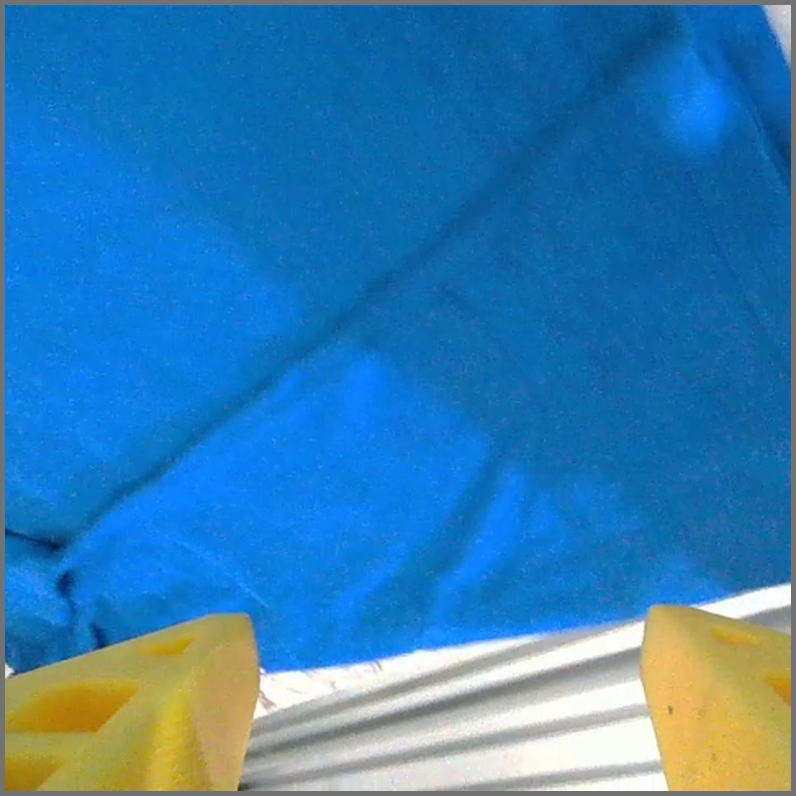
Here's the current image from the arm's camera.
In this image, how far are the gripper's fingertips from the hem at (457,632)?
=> 18.7 cm.
